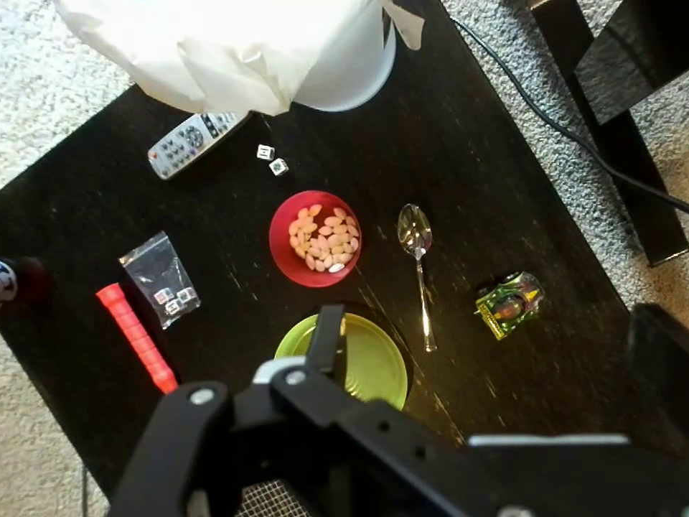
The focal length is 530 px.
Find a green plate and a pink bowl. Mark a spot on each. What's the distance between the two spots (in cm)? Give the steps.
Green plate: pixel (375, 368), depth ≈ 71.8 cm
Pink bowl: pixel (292, 266), depth ≈ 72.1 cm
Difference in the image plane ≈ 18.0 cm
Depth difference = 72.1 − 71.8 = 0.3 cm
Straight-line distance = √(difference in the image plane² + depth difference²) = √(18.0² + 0.3²) = 18.0 cm
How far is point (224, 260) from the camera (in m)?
0.746
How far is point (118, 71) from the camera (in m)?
1.213
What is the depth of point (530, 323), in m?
0.671
